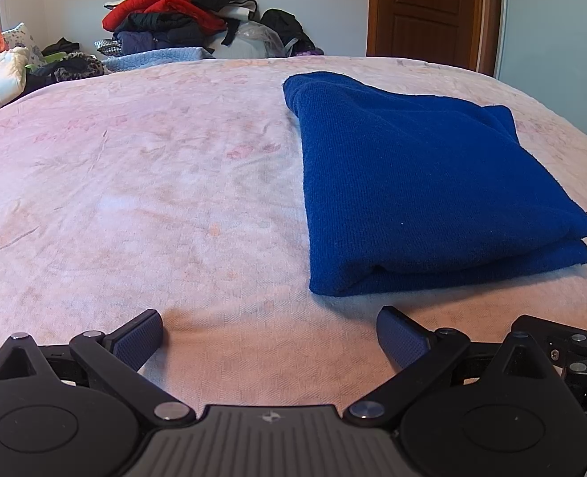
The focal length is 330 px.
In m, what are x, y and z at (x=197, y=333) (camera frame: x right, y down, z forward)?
(-0.040, 0.041, 0.133)

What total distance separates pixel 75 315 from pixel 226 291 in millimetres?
76

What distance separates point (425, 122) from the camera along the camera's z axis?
0.737 ft

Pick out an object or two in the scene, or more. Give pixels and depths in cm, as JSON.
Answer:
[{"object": "dark blue garment", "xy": [417, 186], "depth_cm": 16.8}, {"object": "pink bed cover", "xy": [119, 204], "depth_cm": 20.5}]

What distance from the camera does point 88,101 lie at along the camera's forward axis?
1.462 feet

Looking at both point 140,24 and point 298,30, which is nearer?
point 140,24

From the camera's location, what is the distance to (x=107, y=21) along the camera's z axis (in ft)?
4.78

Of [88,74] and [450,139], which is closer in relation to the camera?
[450,139]

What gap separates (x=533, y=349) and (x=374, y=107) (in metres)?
0.22

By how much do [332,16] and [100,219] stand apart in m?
2.43

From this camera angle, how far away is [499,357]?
7.5cm

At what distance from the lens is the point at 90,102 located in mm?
435

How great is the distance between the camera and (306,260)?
0.17 m

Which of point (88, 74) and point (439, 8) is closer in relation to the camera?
point (88, 74)

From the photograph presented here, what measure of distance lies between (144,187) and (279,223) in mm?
107

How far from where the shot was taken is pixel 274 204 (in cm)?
21.0

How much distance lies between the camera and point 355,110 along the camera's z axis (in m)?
0.22

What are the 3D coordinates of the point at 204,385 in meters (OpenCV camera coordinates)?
(-0.033, 0.056, 0.115)
